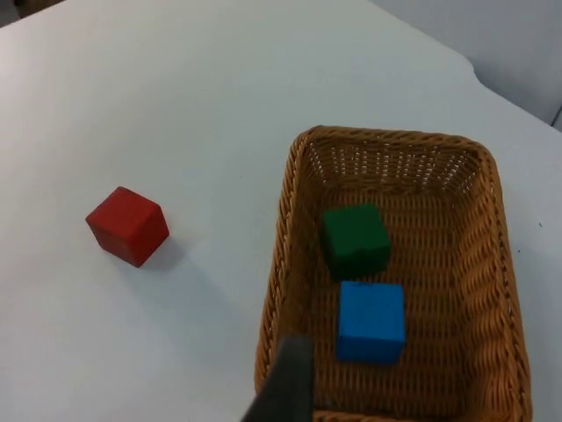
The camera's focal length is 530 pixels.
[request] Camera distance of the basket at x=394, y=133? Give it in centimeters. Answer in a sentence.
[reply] The distance between the lens and the basket at x=394, y=133 is 53.2 cm.
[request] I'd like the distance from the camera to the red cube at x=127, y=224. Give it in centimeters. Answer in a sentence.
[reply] From the viewpoint of this photo, the red cube at x=127, y=224 is 49.5 cm away.
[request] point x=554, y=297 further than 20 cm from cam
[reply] Yes.
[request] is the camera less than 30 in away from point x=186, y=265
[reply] Yes.
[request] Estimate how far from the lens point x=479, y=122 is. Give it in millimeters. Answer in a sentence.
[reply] The range from the camera to point x=479, y=122 is 636 mm.
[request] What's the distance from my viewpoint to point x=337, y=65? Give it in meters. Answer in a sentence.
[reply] Relative to the camera, point x=337, y=65 sits at a depth of 0.704 m.
